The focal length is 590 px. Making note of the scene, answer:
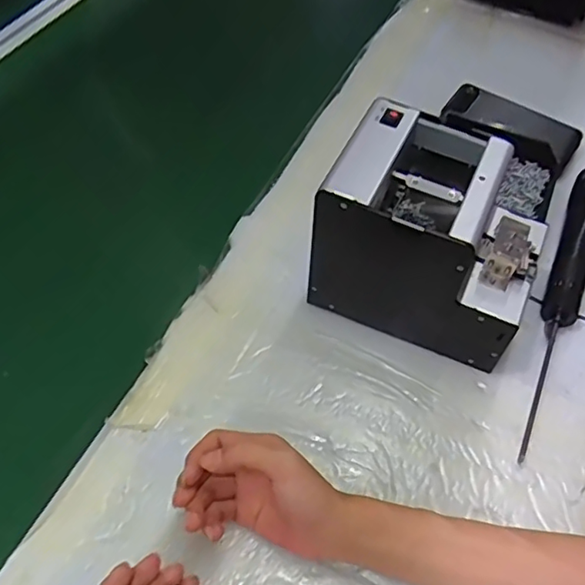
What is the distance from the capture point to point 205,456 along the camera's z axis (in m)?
0.387

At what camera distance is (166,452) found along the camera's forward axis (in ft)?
1.515

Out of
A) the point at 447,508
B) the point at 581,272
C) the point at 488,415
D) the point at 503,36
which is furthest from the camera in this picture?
the point at 503,36

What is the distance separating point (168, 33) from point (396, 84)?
1.066 m

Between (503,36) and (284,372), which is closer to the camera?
(284,372)

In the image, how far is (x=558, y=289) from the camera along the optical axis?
52.7 centimetres

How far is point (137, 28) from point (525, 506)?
1614mm

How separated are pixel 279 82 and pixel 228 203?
0.415m

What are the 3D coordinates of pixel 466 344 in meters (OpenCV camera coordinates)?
(0.150, 0.045, 0.496)

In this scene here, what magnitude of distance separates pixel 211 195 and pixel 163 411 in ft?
5.241

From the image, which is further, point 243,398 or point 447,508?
point 243,398

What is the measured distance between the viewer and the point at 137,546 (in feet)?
1.377

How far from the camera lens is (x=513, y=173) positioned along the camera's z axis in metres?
0.614

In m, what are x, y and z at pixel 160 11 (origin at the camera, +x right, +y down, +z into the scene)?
(-0.331, -0.711, 1.667)

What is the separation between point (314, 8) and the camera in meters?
1.670

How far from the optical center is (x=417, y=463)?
45.6cm

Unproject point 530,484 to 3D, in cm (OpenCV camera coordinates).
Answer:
(19.1, 15.4, 44.5)

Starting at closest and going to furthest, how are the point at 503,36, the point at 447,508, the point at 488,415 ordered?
the point at 447,508 → the point at 488,415 → the point at 503,36

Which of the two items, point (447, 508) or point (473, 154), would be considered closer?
point (447, 508)

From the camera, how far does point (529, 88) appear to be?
2.941 feet

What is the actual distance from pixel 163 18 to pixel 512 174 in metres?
1.336

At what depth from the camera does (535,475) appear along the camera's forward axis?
0.448 meters

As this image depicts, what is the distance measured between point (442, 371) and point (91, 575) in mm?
318
